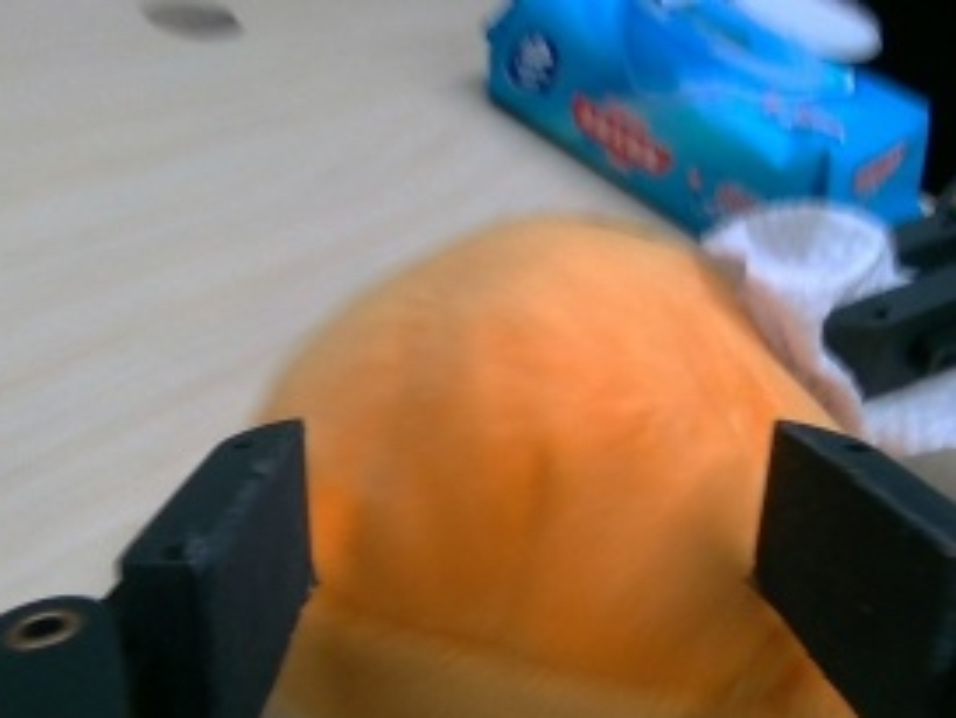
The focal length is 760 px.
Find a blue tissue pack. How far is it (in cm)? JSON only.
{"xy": [723, 124], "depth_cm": 32.4}
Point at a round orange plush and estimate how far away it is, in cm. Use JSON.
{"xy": [548, 670], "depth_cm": 12.4}
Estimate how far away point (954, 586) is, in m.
0.066
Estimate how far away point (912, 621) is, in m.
0.072
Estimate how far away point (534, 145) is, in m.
0.385
